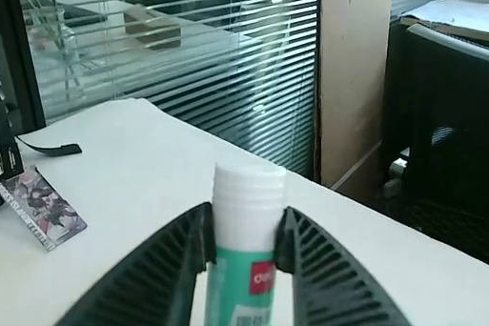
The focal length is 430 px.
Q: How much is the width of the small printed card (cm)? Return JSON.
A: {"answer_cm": 4.8}
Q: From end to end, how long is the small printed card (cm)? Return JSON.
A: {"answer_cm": 9.4}
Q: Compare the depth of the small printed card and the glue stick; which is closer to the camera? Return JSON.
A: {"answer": "glue stick"}
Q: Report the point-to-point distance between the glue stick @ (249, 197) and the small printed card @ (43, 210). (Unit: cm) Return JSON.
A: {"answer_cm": 43.0}
